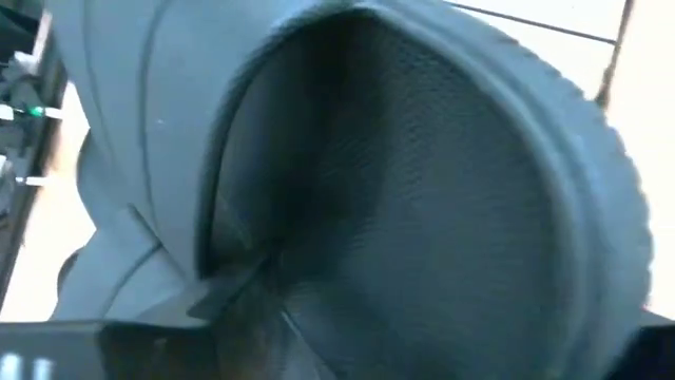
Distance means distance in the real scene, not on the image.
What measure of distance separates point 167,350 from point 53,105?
586 millimetres

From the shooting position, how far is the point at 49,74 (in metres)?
0.47

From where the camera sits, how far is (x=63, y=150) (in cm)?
45.5

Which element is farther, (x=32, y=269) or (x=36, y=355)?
(x=32, y=269)

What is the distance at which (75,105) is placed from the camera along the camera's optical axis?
1.460 feet

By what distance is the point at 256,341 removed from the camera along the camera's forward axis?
75mm

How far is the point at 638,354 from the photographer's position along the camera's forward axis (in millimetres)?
48

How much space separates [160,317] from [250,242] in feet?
0.18

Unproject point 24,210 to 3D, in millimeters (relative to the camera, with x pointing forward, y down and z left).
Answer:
(510, 32, 482)

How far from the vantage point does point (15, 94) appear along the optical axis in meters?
0.47

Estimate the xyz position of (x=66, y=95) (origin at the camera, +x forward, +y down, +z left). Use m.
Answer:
(0.464, -0.129, 0.380)

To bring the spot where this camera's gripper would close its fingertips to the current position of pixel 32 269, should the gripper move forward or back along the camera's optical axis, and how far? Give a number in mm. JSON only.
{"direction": "forward", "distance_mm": 383}

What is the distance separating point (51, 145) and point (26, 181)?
0.06 meters

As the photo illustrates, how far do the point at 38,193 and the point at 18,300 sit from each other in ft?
0.55

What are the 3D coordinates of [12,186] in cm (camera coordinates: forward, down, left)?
(49.4, -0.5, 48.5)

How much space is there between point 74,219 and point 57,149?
0.12 meters

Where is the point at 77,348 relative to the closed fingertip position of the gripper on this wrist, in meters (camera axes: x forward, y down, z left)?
(-0.074, -0.002, 0.038)

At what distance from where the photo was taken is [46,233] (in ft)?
1.55

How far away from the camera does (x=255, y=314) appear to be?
0.242 feet

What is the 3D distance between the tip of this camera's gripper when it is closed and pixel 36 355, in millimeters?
85

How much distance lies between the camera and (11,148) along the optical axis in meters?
0.47

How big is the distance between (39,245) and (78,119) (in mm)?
200
